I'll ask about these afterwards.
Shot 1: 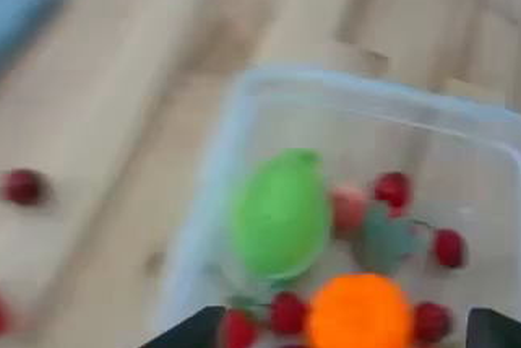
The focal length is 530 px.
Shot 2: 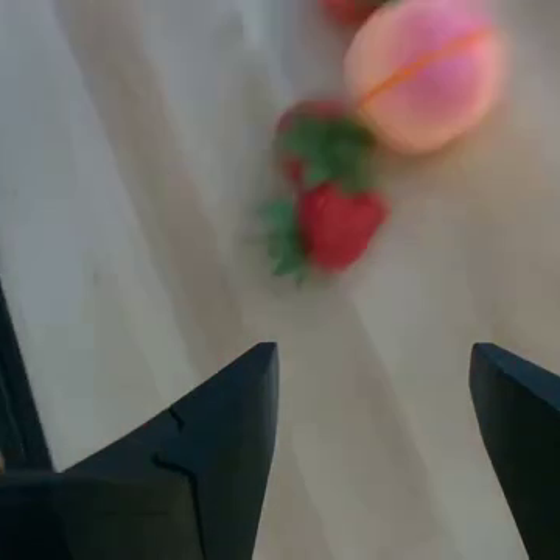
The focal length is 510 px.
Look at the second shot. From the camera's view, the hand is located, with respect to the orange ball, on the left.
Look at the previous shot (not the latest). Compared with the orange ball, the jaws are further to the left in the image.
